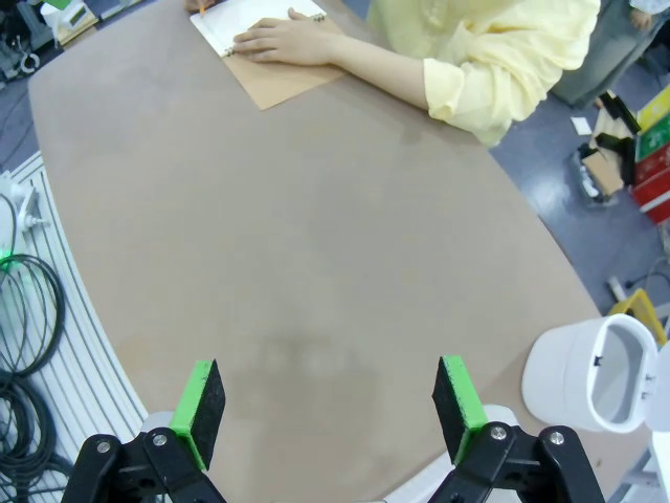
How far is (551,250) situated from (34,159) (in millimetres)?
985

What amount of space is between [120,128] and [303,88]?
0.285 metres

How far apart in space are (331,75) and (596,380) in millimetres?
603

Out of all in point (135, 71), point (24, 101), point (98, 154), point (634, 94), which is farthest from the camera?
point (634, 94)

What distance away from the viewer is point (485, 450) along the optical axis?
81 millimetres

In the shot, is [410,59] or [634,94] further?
[634,94]

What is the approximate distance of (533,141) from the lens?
1689mm

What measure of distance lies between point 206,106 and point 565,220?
66.28 inches

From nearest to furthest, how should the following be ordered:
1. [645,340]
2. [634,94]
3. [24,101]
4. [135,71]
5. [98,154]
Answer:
1. [645,340]
2. [98,154]
3. [135,71]
4. [24,101]
5. [634,94]

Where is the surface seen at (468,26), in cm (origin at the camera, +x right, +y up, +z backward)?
(21.5, 37.8, -50.7)

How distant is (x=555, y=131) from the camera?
5.693ft

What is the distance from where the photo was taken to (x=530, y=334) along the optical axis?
46.9 centimetres

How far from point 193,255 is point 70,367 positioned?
0.337m

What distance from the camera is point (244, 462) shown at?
390 millimetres

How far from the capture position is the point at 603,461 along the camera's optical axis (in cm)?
42.7

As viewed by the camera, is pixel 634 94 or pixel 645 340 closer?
pixel 645 340

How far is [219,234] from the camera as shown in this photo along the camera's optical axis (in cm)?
46.0

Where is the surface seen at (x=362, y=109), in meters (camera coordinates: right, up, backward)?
(0.041, 0.224, -0.533)

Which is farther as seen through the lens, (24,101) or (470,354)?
(24,101)

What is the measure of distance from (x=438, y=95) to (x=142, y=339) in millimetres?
498

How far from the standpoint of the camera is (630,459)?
430mm

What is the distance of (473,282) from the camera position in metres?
0.479

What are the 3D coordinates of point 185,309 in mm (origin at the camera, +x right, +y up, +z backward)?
(-179, -58, -431)
